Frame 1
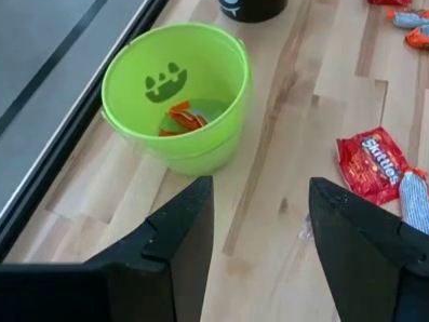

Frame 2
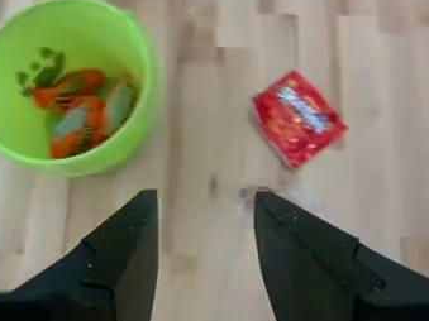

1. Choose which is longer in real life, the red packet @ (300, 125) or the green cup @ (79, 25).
The green cup
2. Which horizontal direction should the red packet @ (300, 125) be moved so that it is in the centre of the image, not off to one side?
Left
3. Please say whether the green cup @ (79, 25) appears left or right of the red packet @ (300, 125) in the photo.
Left
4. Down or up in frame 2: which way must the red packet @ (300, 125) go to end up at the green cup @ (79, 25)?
Up
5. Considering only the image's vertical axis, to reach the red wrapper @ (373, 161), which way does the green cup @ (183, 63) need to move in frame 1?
Down
